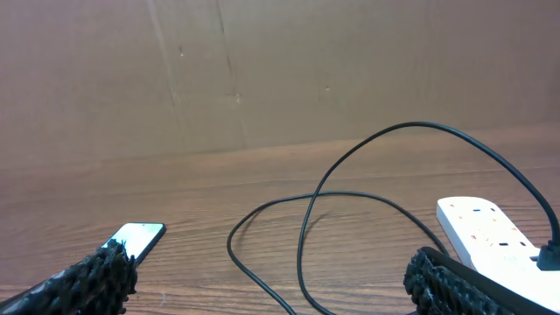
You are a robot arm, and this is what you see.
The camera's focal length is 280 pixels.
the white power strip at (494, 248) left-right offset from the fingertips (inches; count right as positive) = +8.4
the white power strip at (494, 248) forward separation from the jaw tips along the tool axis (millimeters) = 143
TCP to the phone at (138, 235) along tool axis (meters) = 0.254
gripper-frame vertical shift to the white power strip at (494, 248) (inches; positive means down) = +5.0
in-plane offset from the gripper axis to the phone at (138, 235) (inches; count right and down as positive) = (-8.0, +8.1)
